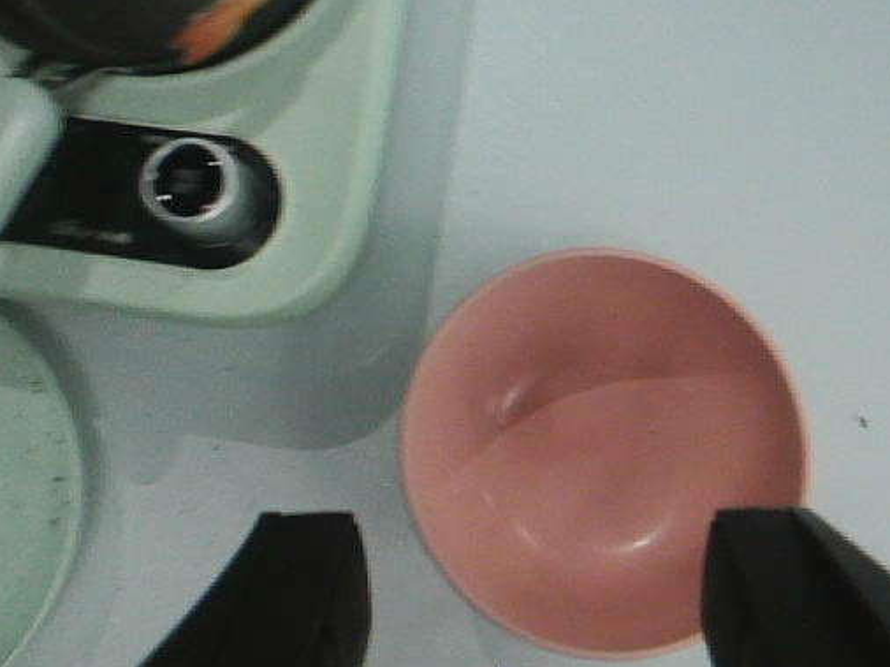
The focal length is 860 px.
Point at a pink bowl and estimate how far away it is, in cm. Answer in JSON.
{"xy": [600, 451], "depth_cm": 33.4}
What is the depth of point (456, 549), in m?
0.289
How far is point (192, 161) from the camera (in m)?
0.297
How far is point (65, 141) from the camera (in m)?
0.323
